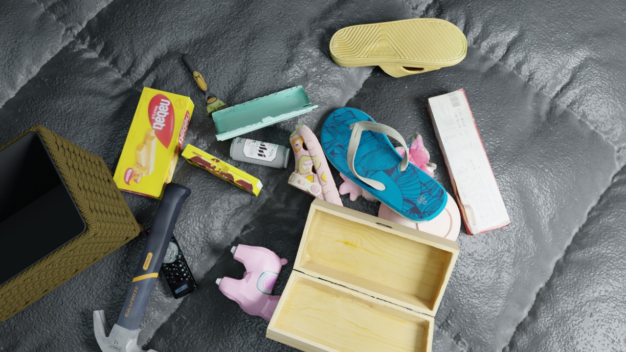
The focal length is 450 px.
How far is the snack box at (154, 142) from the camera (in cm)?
84.3
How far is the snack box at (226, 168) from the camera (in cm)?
82.7
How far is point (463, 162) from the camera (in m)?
0.83
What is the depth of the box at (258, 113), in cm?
82.9
